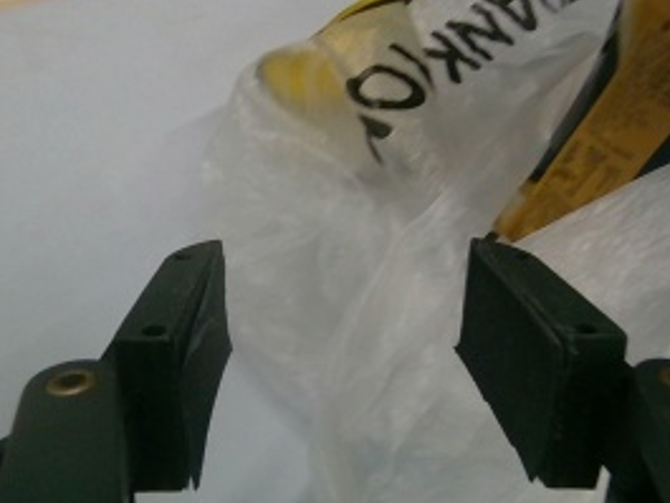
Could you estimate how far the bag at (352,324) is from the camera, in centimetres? roughly 20.0 centimetres
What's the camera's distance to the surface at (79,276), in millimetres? roughly 192 millimetres
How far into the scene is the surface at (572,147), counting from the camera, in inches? roughly 7.9 inches
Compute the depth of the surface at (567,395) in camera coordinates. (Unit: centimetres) roughly 7.5 centimetres
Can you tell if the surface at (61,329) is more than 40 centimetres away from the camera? no
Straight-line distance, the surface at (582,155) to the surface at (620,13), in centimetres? roughly 4.6 centimetres
